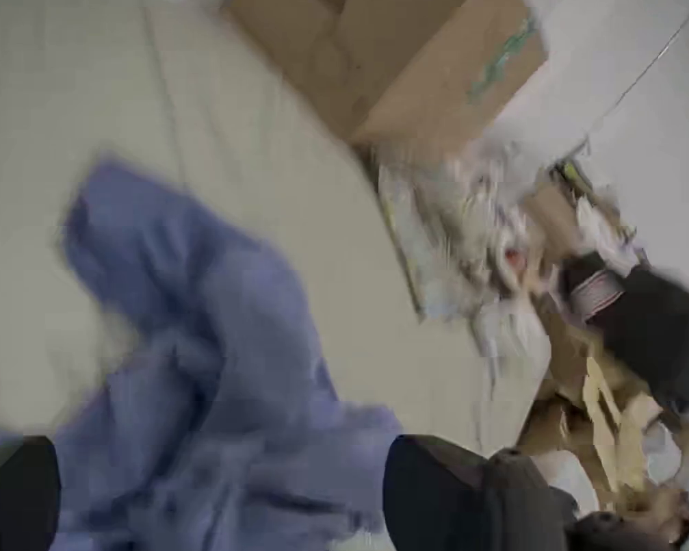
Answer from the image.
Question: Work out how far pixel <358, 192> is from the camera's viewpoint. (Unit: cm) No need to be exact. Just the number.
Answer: 66

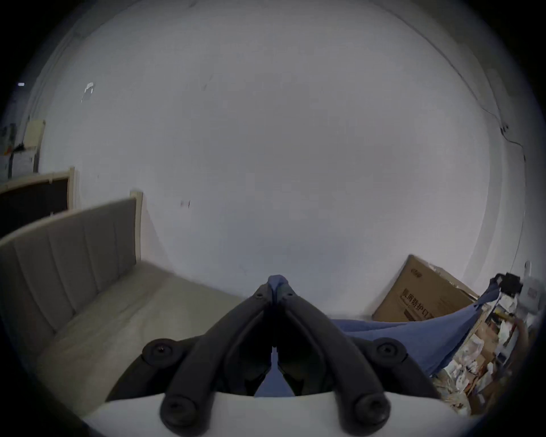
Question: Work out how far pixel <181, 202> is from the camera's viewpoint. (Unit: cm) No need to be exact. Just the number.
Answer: 65

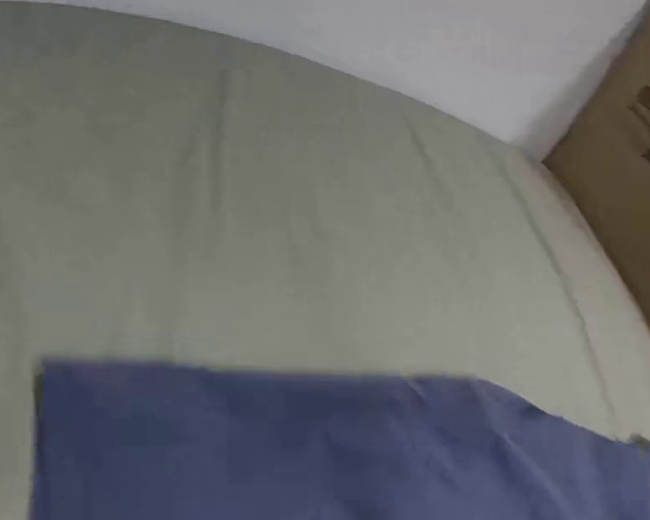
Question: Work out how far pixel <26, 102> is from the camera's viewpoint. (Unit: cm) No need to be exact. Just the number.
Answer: 35

